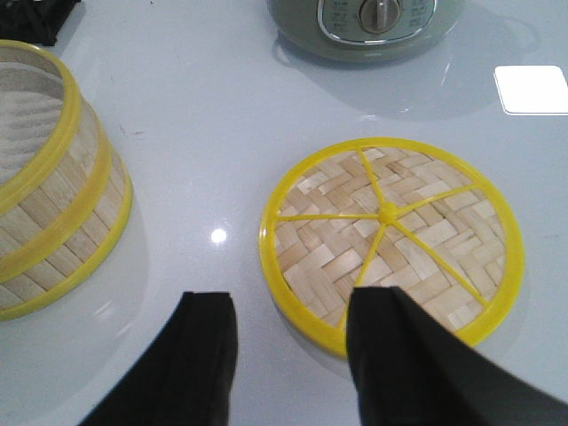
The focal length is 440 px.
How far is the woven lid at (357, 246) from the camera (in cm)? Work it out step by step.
Real span ≈ 21.7 cm
Opposite edges: (261, 255), (519, 232)
Span in the image = sqrt((519 - 261)^2 + (255 - 232)^2) = 259 px
Distance = focal length * real span / span in the image = 440 * 21.7 / 259 = 36.9 cm
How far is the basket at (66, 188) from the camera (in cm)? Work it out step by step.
Real span ≈ 18.9 cm
Opposite edges: (66, 67), (66, 292)
Span in the image = 292 - 67 = 225 px
Distance = focal length * real span / span in the image = 440 * 18.9 / 225 = 37.0 cm
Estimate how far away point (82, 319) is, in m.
0.371
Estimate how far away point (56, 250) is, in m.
0.352
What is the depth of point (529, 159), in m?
0.433
